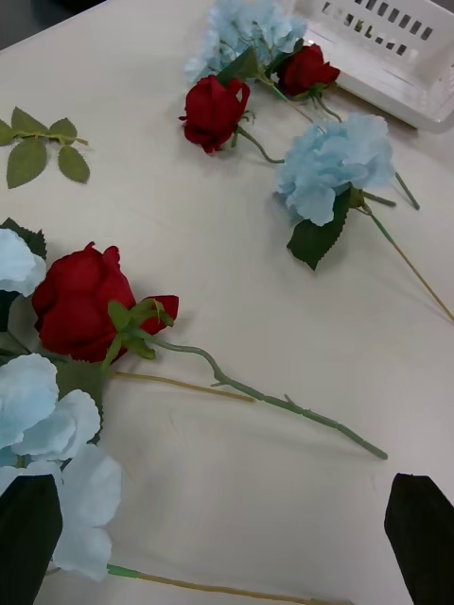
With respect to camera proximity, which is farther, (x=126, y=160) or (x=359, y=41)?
(x=359, y=41)

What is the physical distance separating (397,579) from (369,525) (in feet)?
0.127

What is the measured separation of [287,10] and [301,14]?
61 millimetres

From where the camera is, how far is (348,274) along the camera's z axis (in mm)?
422

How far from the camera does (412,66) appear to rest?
772 mm

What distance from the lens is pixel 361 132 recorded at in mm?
348

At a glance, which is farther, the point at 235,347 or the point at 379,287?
the point at 379,287

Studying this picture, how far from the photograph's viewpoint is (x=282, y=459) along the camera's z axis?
0.296 meters

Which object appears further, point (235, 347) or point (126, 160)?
point (126, 160)

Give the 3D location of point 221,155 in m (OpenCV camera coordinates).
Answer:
(-0.004, -0.185, 0.463)

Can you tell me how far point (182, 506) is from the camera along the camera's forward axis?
0.852 ft

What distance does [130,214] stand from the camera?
1.231 feet

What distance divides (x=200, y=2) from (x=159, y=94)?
320 millimetres

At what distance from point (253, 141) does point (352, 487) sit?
42.0 centimetres

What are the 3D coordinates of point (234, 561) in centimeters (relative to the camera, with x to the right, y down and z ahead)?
(0.6, 17.8, 25.2)

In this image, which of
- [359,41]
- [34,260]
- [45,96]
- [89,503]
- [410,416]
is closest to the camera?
[89,503]

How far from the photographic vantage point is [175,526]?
0.252 m

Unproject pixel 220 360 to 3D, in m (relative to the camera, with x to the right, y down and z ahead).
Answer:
(-0.004, 0.051, 0.324)

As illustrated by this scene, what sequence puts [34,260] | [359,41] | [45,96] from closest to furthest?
[34,260] → [45,96] → [359,41]

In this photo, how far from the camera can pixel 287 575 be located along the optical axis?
25.7 cm

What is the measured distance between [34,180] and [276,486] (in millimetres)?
356

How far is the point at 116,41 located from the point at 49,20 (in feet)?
0.317

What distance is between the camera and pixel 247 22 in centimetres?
53.0
